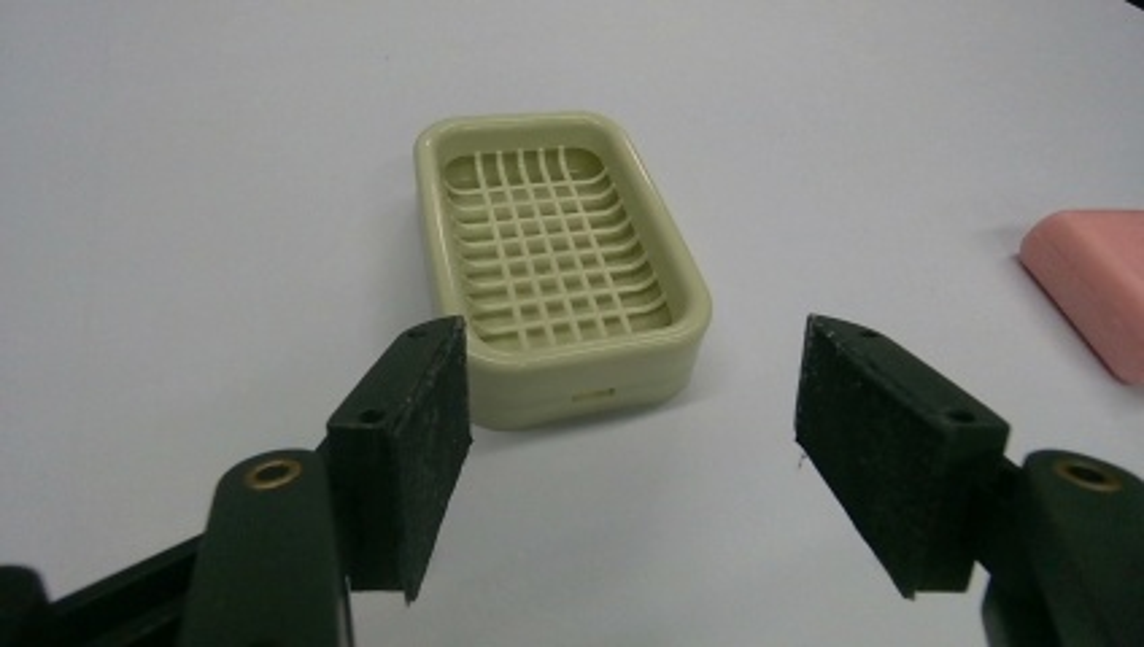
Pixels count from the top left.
In the picture, would the soap bar be moved right or left to get to the pale green slotted soap dish at pixel x=565, y=273?
Answer:
left
Hey, quick question: would the pale green slotted soap dish at pixel x=565, y=273 be narrow enough for the gripper if the fingers open to 7 inches? Write 1 for yes and 0 for no.
Answer:
1
